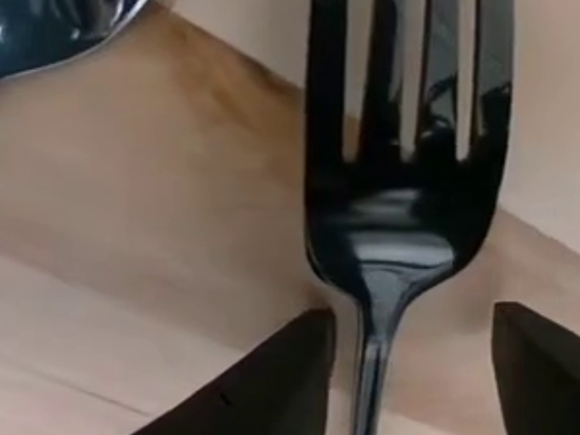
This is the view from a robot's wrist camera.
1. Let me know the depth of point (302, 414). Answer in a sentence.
Point (302, 414) sits 3.1 inches from the camera.
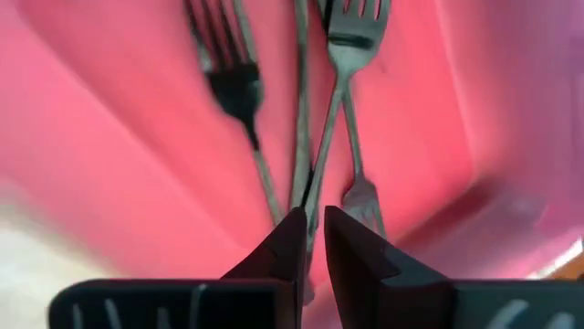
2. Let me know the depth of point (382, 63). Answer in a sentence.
Point (382, 63) sits 6.2 inches from the camera.
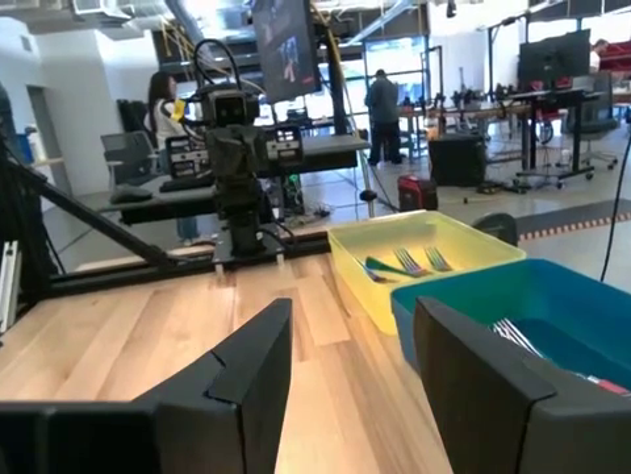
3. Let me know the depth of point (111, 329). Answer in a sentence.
Point (111, 329) sits 22.6 inches from the camera.
